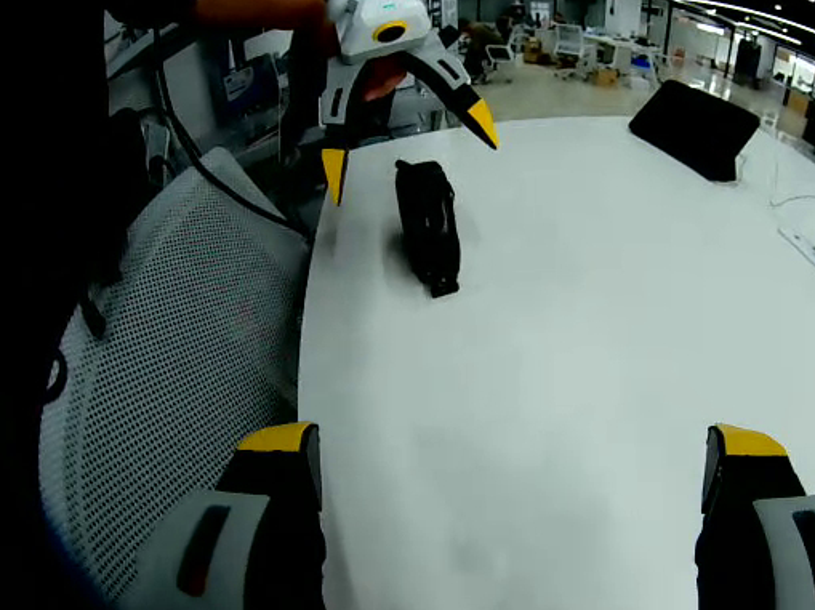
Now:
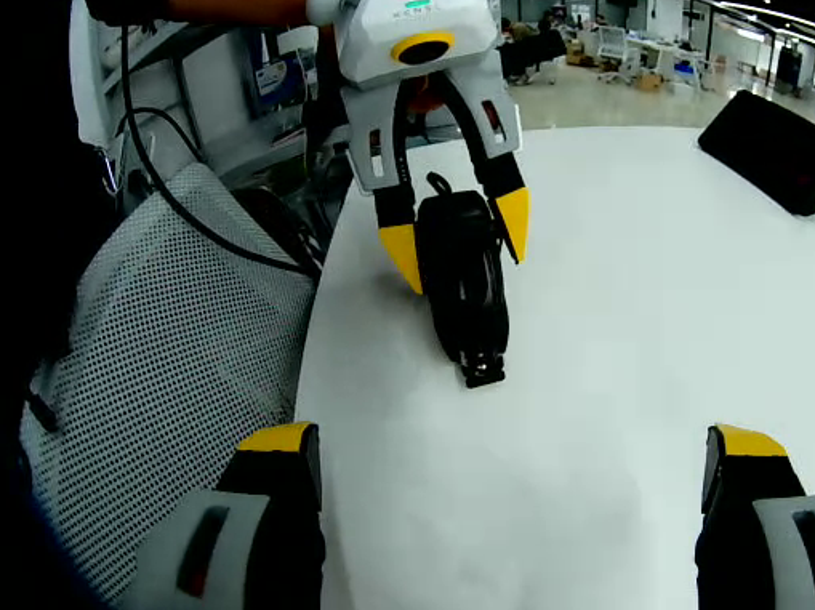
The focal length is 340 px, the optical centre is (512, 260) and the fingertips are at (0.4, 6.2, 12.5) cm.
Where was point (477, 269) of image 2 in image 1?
[437, 208]
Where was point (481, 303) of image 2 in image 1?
[439, 232]
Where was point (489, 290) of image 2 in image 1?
[445, 224]
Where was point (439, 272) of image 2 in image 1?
[413, 210]
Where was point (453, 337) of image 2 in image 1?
[424, 261]
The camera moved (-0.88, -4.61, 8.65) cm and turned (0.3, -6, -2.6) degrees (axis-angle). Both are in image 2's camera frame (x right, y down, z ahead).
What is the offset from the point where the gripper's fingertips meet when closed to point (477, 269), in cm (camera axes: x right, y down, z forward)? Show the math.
In image 1: (437, 208)
Lens distortion: small
Without the rotation = (437, 208) rotated by (-0.3, 6, 2.6) degrees = (476, 208)
Shift in y = 208 - 269 = -61 px
Pixels from centre = 208 - 260 = -52 px
Depth = (focal length * move down - pixels from centre * move ahead) / shift = (340 * (-4.61) - (-52) * 8.65) / (-61) = (-1567.4 - (-449.8)) / (-61) = -1117.6 / (-61) = 18.3 cm
Right of the camera = (x - centre x) * depth / focal length = (477 - 512) * 18.3 / 340 = -1.9 cm
Down from the camera = (y - centre y) * depth / focal length = (269 - 260) * 18.3 / 340 = 0.5 cm
Offset = (right, down, depth) - fingertips = (-1.9, 0.5, 18.3) - (0.4, 6.2, 12.5) = (-2.3, -5.7, 5.8) cm
Would closing now pinch that exact spot? no
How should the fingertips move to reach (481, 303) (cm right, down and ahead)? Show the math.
In image 1: (439, 232)
Lens distortion: small
Without the rotation = (439, 232) rotated by (-0.3, 6, 2.6) degrees = (477, 232)
Shift in y = 232 - 303 = -71 px
Pixels from centre = 232 - 260 = -28 px
Depth = (focal length * move down - pixels from centre * move ahead) / shift = (340 * (-4.61) - (-28) * 8.65) / (-71) = (-1567.4 - (-242.2)) / (-71) = -1325.2 / (-71) = 18.7 cm
Right of the camera = (x - centre x) * depth / focal length = (481 - 512) * 18.7 / 340 = -1.7 cm
Down from the camera = (y - centre y) * depth / focal length = (303 - 260) * 18.7 / 340 = 2.4 cm
Offset = (right, down, depth) - fingertips = (-1.7, 2.4, 18.7) - (0.4, 6.2, 12.5) = (-2.1, -3.8, 6.2) cm
Would closing now pinch that exact spot? no
